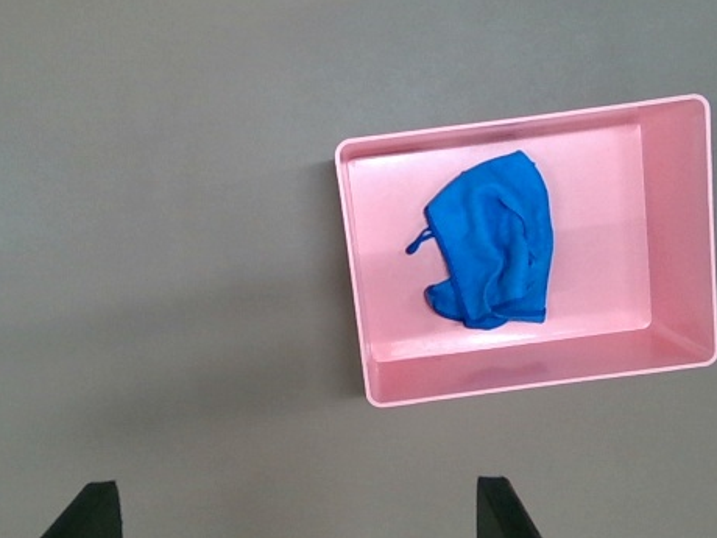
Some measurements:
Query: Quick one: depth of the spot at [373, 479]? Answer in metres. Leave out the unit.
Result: 0.660
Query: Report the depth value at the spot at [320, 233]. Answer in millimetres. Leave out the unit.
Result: 618
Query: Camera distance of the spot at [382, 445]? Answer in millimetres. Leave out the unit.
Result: 655
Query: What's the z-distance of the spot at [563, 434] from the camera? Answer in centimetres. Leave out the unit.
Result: 65.8
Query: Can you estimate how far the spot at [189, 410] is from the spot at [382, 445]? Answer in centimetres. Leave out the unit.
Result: 21.2
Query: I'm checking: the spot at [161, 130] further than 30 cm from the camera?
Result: yes
